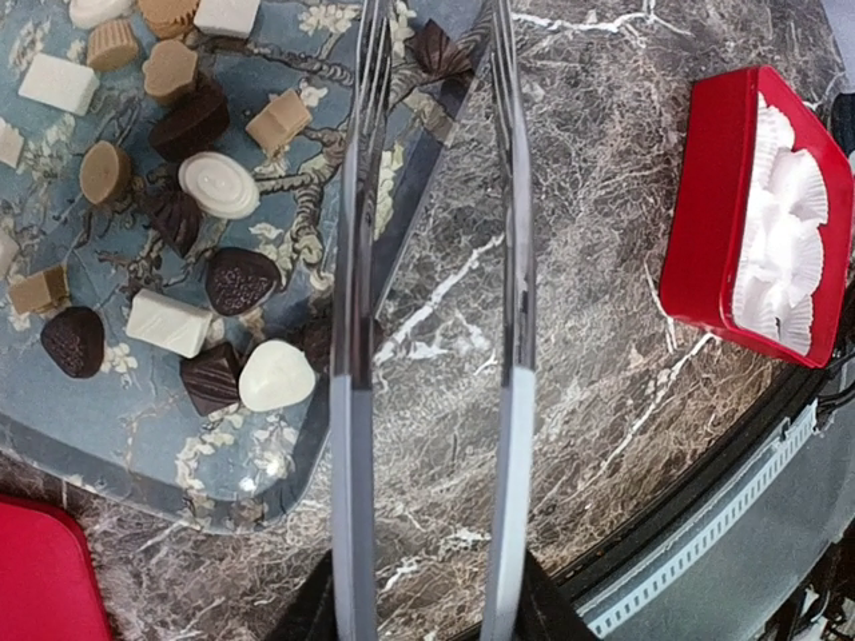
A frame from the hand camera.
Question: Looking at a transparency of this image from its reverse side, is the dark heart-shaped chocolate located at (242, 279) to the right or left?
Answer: Right.

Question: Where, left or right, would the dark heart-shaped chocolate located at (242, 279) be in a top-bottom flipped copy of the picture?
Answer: Left.

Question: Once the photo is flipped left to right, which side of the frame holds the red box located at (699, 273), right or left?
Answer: Left.

